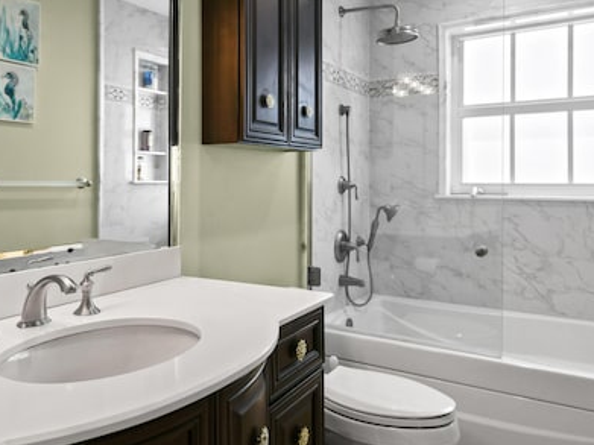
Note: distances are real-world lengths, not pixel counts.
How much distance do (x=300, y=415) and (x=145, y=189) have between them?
841mm

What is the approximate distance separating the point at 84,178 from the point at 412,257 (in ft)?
5.94

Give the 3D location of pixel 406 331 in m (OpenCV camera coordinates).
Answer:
(0.53, 0.54, 2.57)

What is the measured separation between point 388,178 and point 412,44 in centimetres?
70

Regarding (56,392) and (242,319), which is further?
(242,319)

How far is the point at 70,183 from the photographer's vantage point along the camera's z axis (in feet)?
4.38

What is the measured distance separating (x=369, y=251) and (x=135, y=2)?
1727mm

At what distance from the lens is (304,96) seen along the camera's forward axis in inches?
84.0

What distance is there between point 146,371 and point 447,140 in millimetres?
2361

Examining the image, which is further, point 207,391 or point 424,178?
point 424,178

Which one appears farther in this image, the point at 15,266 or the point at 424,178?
the point at 424,178

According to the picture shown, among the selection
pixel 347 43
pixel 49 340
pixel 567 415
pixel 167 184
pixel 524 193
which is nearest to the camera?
pixel 49 340

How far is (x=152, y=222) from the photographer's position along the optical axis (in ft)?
5.44

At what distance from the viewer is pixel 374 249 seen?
2.73 meters

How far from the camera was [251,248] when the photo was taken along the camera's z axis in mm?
2228

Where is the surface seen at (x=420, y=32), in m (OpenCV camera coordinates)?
(0.63, -0.99, 2.66)

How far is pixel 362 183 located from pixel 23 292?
6.32 feet

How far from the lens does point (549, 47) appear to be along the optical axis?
3.13m

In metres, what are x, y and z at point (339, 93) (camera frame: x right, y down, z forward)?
(0.22, -0.70, 2.72)

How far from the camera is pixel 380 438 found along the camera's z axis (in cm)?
172

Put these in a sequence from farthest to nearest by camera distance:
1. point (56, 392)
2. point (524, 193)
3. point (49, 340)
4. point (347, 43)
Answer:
point (524, 193) > point (347, 43) > point (49, 340) > point (56, 392)

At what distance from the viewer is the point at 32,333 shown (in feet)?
3.41

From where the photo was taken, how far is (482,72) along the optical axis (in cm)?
294
